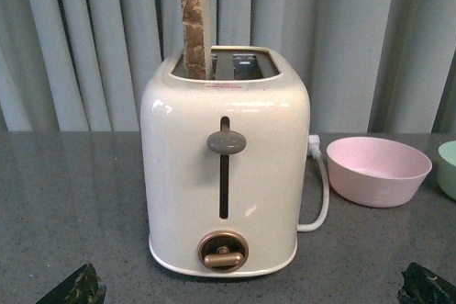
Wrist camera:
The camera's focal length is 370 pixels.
hand lateral shift for the pink bowl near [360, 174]	0.15 m right
fingertip plane to the toaster	0.13 m
approach-axis distance from fingertips to the pink bowl	0.27 m
